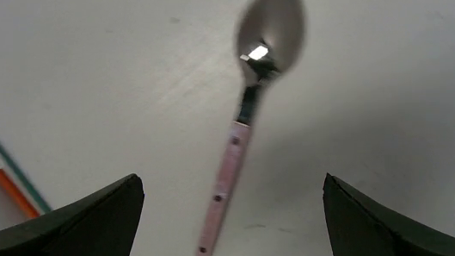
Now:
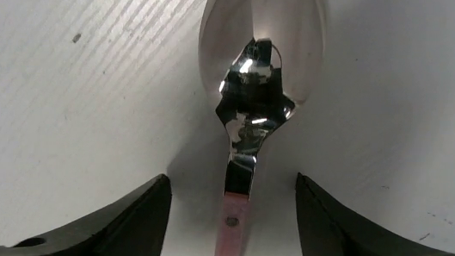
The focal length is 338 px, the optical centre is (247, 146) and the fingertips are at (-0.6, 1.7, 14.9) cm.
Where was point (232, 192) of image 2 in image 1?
[239, 120]
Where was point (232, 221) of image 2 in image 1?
[235, 141]
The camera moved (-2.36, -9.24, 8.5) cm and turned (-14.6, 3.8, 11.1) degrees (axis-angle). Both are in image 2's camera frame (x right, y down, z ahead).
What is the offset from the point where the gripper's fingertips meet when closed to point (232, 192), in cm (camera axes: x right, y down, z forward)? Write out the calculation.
In image 1: (239, 120)
Lens distortion: small
With the camera's turn undone = (239, 120) rotated by (14.6, -3.8, -11.1) degrees = (202, 34)
Parallax in y = 34 - 192 = -158 px
Pixels from centre = 34 - 146 = -112 px
Depth = (focal length * move down - pixels from centre * move ahead) / parallax = (338 * (-9.24) - (-112) * 8.5) / (-158) = (-3123.12 - (-952)) / (-158) = -2171.12 / (-158) = 13.7 cm
Right of the camera = (x - centre x) * depth / focal length = (232 - 247) * 13.7 / 338 = -0.6 cm
Down from the camera = (y - centre y) * depth / focal length = (192 - 146) * 13.7 / 338 = 1.9 cm
Offset = (right, down, depth) - fingertips = (-0.6, 1.9, 13.7) - (-0.6, 1.7, 14.9) = (0.0, 0.2, -1.2) cm
Is that point where the fingertips would close? yes
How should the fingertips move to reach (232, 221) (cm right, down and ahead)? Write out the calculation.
In image 1: (235, 141)
Lens distortion: small
With the camera's turn undone = (235, 141) rotated by (14.6, -3.8, -11.1) degrees = (202, 58)
Parallax in y = 58 - 221 = -163 px
Pixels from centre = 58 - 146 = -88 px
Depth = (focal length * move down - pixels from centre * move ahead) / parallax = (338 * (-9.24) - (-88) * 8.5) / (-163) = (-3123.12 - (-748)) / (-163) = -2375.12 / (-163) = 14.6 cm
Right of the camera = (x - centre x) * depth / focal length = (232 - 247) * 14.6 / 338 = -0.6 cm
Down from the camera = (y - centre y) * depth / focal length = (221 - 146) * 14.6 / 338 = 3.2 cm
Offset = (right, down, depth) - fingertips = (-0.6, 3.2, 14.6) - (-0.6, 1.7, 14.9) = (0.0, 1.5, -0.3) cm
Is that point where the fingertips would close? yes
